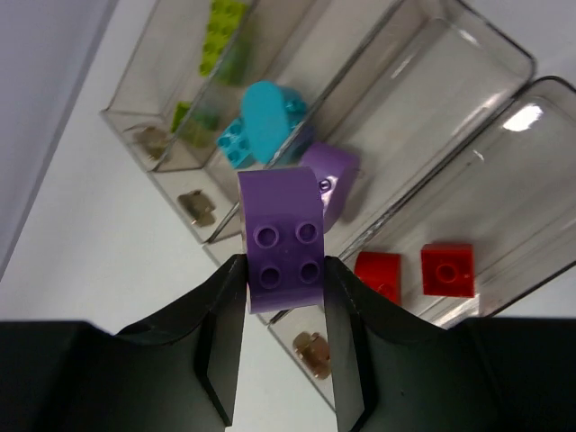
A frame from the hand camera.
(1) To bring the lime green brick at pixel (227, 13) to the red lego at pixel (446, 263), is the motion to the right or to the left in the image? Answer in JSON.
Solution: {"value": "right"}
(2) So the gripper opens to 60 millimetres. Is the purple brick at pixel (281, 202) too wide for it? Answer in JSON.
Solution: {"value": false}
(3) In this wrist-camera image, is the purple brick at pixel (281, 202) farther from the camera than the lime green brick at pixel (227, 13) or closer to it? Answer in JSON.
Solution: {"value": "closer"}
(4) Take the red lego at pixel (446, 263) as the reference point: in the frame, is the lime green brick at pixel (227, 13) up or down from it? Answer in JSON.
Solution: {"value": "up"}
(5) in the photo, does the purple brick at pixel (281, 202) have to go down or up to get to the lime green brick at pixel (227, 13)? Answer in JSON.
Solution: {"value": "up"}
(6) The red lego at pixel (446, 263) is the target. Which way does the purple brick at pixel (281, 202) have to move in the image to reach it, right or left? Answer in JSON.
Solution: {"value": "right"}
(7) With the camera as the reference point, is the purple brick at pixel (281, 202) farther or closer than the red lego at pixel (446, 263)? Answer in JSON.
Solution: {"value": "closer"}
